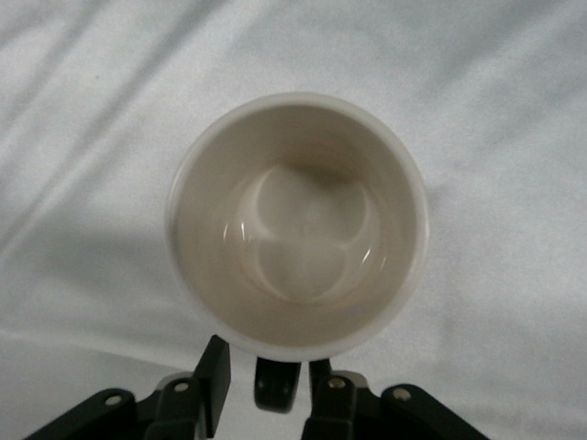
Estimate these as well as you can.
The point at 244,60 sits 23 cm from the camera.
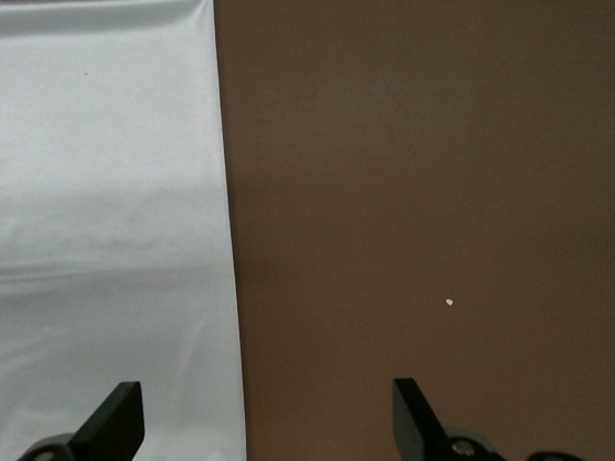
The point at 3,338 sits 55 cm from the camera.
